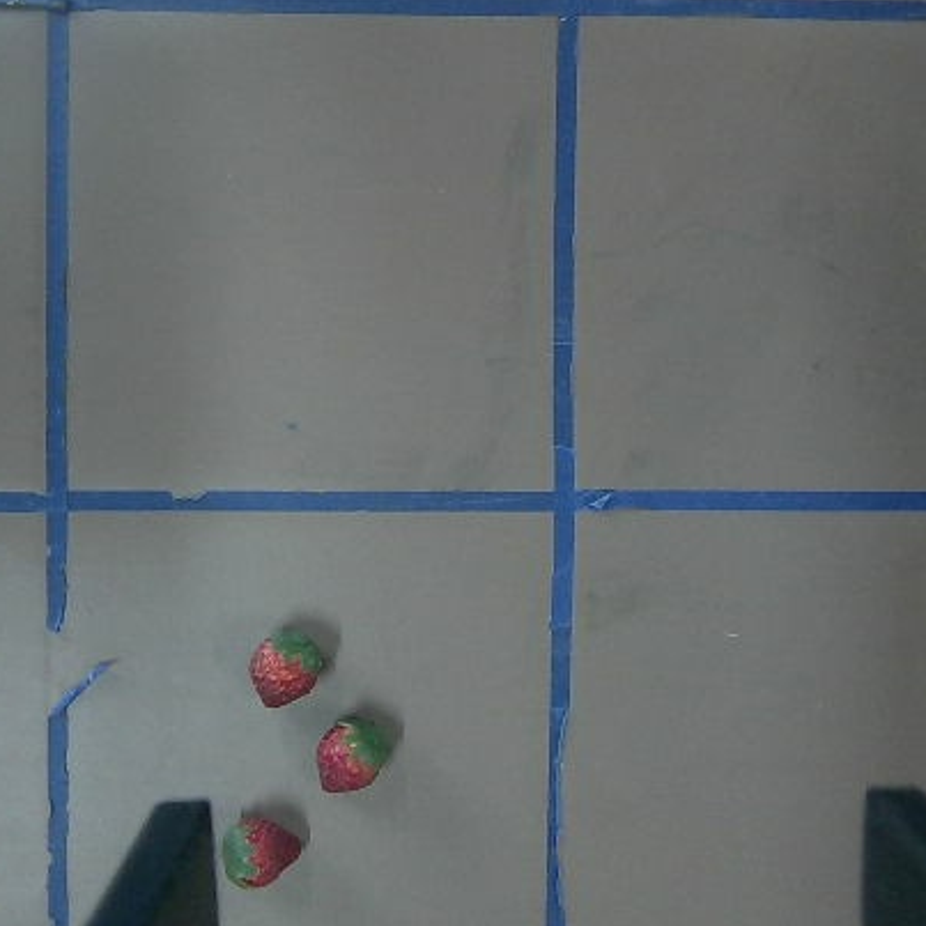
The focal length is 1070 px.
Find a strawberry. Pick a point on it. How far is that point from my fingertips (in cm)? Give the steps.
Where the fingertips would meet: at (532, 819), depth ~ 16.0 cm
Strawberry: at (288, 662), depth ~ 48.8 cm
Forward = object depth - fingertip depth = 48.8 - 16.0 = 32.8 cm
Right of the fingertips ~ -8.7 cm
Down from the fingertips ~ 4.6 cm
Straight-line distance = sqrt(forward**2 + right**2 + down**2) = sqrt(32.8**2 + (-8.7)**2 + 4.6**2) = 34.2 cm
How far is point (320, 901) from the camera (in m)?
0.52
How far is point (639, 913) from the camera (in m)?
0.52
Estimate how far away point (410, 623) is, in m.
0.52
